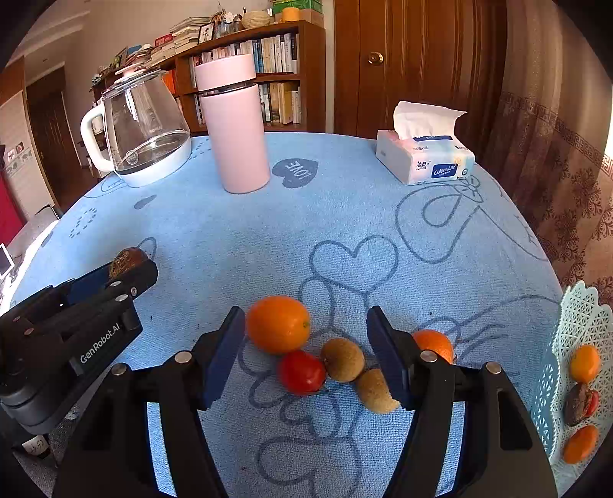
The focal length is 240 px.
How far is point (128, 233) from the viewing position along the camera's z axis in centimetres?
22.7

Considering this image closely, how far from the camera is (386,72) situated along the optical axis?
813mm

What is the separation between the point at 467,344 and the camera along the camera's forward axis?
0.134 metres

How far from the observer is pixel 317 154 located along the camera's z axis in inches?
13.01

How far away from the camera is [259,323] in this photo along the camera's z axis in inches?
5.04

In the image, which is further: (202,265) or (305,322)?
(202,265)

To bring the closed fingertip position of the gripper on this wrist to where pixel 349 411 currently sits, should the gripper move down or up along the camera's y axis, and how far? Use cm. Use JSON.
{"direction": "down", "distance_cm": 5.9}

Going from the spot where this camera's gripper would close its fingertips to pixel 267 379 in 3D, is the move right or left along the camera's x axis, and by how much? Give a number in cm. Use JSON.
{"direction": "left", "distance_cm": 2.4}

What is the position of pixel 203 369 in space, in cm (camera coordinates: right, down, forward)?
(-3.6, 4.2, 7.0)

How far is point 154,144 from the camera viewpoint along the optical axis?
28.6cm

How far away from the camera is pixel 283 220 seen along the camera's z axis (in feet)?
0.754

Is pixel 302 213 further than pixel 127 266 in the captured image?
Yes

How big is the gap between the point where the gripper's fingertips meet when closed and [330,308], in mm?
40

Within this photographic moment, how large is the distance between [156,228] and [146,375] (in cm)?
21.2

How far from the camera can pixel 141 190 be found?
295 millimetres

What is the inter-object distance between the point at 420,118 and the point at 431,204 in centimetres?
12.6

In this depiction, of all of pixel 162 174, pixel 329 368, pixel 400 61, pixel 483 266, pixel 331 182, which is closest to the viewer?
pixel 329 368

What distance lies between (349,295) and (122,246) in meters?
0.251

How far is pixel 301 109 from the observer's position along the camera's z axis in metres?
0.921

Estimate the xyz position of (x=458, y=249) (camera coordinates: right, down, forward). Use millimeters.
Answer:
(151, -1, 194)

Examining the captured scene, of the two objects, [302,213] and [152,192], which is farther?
[152,192]

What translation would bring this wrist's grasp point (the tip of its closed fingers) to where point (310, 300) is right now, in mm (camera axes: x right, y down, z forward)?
(3, 0, 41)

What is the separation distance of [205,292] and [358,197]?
183 millimetres

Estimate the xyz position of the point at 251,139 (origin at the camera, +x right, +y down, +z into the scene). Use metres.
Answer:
(-0.057, -0.122, 0.232)

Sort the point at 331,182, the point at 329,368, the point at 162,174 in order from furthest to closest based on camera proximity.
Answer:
1. the point at 162,174
2. the point at 331,182
3. the point at 329,368

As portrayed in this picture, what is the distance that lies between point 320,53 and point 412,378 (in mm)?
1217

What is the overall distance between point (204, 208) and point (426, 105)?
0.995 feet
